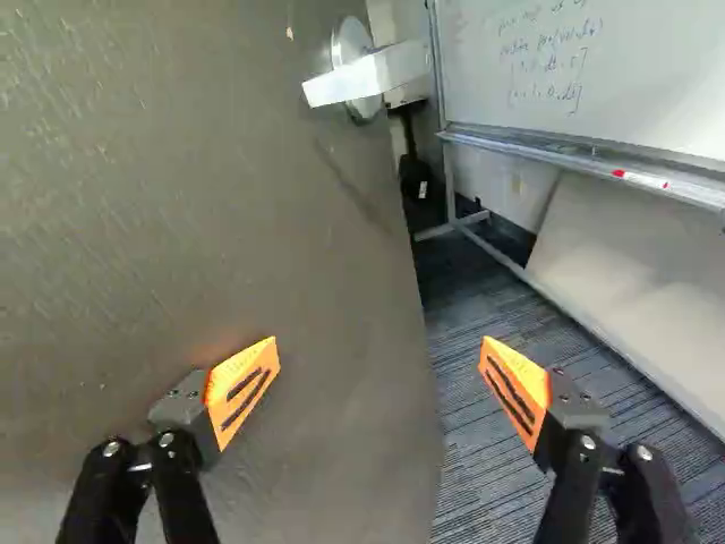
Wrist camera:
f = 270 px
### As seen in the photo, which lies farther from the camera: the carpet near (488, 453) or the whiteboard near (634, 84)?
carpet

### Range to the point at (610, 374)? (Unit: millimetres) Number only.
931

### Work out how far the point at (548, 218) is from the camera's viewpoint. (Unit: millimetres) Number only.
1143

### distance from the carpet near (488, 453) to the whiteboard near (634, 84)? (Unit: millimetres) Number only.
1048

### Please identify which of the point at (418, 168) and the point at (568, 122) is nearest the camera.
point at (568, 122)

